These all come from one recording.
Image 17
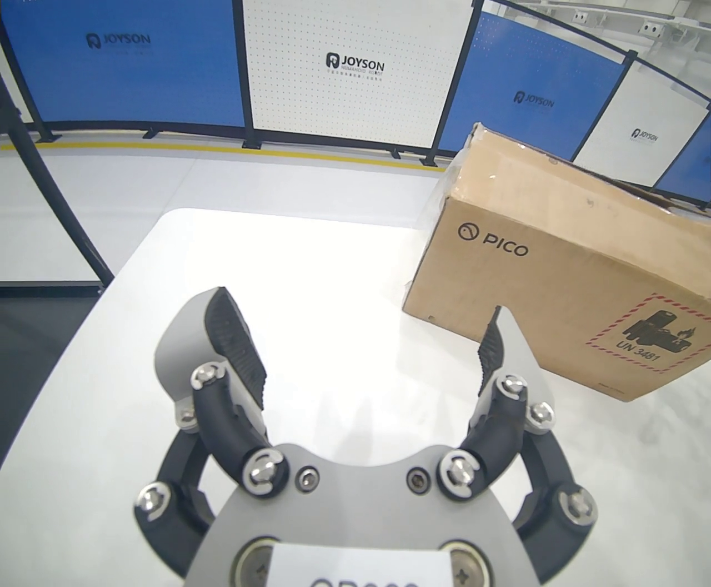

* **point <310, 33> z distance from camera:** 1.572 m
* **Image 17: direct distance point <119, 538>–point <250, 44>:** 2.285 m
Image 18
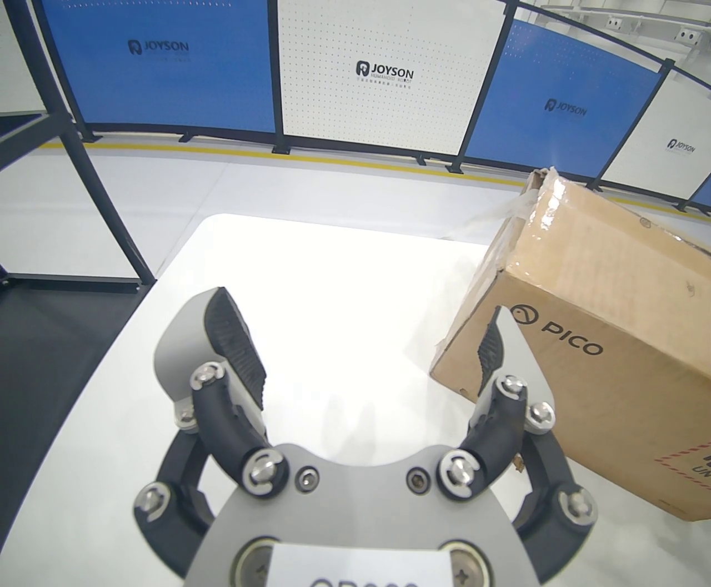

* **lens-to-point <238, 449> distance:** 0.065 m
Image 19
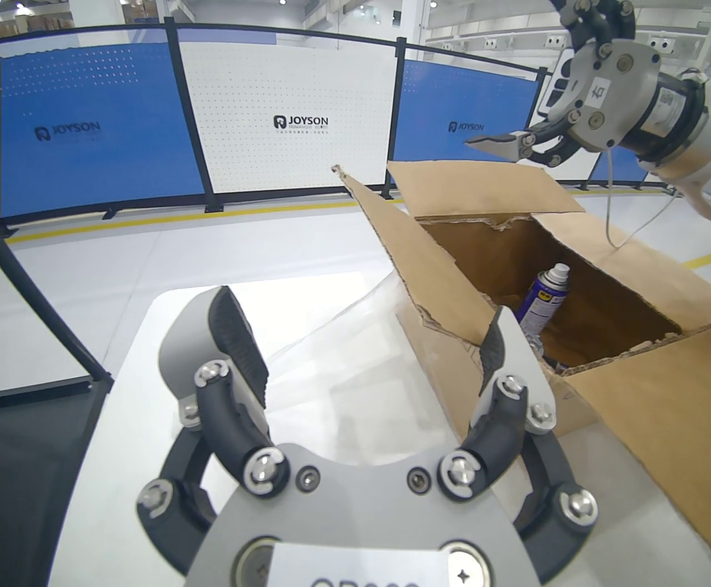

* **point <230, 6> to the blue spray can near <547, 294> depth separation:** 3.402 m
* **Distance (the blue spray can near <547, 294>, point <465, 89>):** 2.547 m
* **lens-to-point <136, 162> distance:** 1.695 m
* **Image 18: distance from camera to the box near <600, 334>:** 0.165 m
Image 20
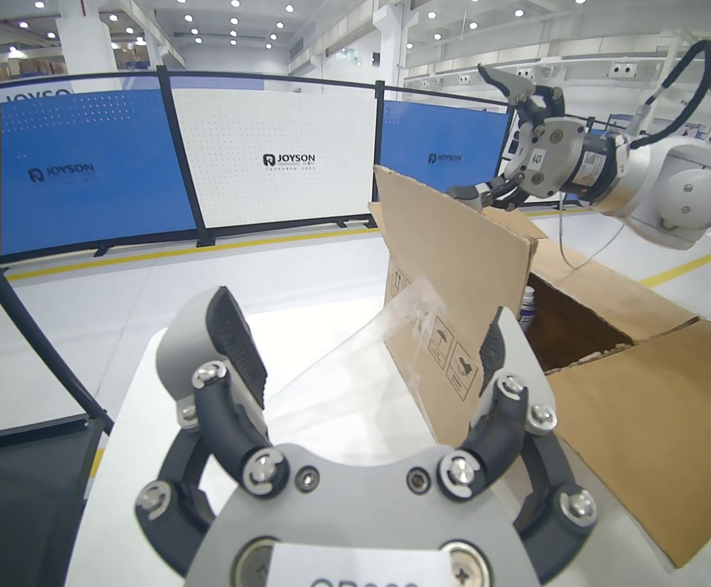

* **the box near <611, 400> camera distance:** 0.178 m
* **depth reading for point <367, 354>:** 0.427 m
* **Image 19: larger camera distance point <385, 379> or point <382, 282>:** point <382, 282>
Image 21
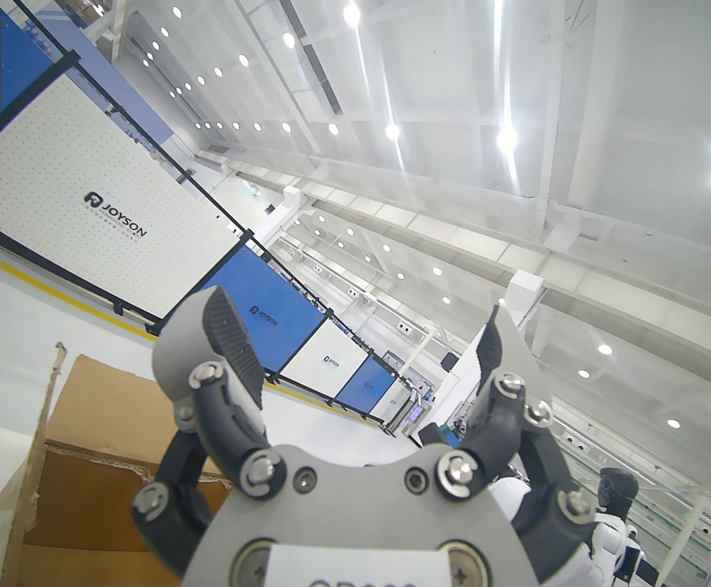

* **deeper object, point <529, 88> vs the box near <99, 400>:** point <529, 88>
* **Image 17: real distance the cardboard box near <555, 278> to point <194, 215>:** 0.488 m
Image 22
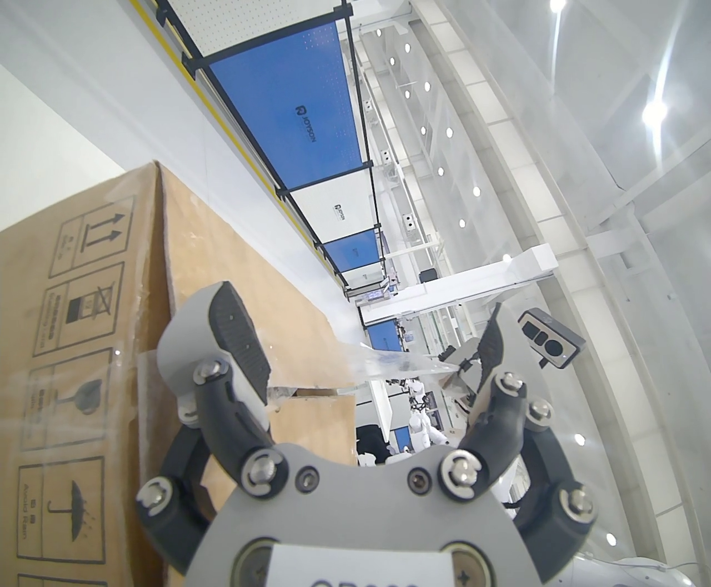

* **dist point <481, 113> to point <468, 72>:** 1.652 m
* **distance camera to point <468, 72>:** 8.211 m
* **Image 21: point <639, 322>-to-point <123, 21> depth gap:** 4.373 m
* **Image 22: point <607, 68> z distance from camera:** 5.319 m
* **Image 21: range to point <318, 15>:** 7.453 m
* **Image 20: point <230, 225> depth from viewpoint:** 2.116 m
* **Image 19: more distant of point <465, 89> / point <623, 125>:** point <465, 89>
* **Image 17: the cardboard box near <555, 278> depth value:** 0.233 m
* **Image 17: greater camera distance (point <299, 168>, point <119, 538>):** point <299, 168>
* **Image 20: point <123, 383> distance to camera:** 1.008 m
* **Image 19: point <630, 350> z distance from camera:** 0.185 m
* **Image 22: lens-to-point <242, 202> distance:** 2.031 m
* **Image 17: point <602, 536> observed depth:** 0.209 m
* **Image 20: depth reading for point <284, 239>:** 2.211 m
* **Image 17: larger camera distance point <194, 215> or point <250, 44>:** point <250, 44>
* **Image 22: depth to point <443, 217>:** 9.386 m
